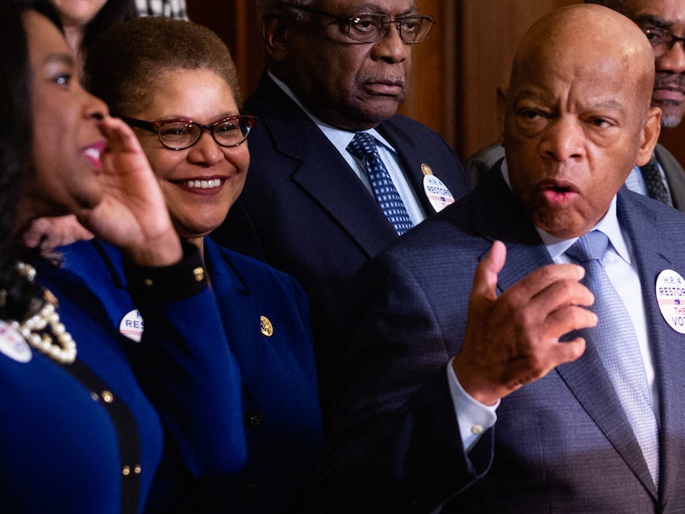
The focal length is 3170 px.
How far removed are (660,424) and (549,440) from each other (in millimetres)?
255

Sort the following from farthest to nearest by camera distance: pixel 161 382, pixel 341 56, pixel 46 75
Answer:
pixel 341 56
pixel 161 382
pixel 46 75

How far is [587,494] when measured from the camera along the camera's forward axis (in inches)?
180

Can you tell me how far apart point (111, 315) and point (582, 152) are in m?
0.79

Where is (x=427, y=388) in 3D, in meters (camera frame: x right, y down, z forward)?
(0.11, 0.17, 4.16)

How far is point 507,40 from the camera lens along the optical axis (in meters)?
9.80

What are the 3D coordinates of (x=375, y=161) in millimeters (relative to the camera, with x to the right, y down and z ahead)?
(68, -194, 6474)

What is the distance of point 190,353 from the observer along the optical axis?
430 cm

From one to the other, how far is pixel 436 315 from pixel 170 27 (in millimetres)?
988

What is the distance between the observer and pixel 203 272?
439cm

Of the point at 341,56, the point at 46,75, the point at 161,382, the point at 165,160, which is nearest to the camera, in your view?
the point at 46,75

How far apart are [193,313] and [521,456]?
56 centimetres

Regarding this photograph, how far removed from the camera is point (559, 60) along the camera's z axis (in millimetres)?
5027

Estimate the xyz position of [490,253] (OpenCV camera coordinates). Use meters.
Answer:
(0.20, 0.00, 4.18)

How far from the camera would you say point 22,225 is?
3.70 metres

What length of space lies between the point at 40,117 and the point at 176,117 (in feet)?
5.25

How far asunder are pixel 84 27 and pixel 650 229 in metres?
2.24

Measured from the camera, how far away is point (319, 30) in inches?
257

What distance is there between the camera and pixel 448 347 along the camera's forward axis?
180 inches

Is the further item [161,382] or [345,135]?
[345,135]

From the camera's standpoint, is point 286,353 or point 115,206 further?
point 286,353

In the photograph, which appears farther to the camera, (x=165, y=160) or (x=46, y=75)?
(x=165, y=160)

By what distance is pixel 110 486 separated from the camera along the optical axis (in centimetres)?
360
